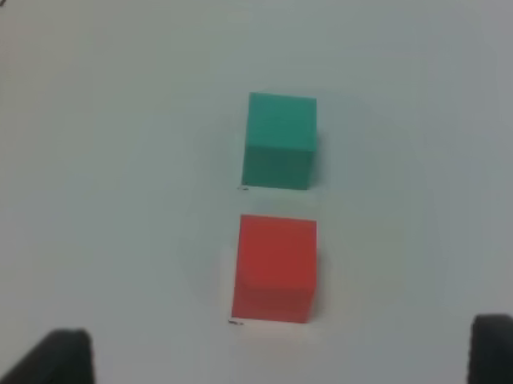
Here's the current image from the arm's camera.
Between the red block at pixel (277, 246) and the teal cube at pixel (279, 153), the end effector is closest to the red block.
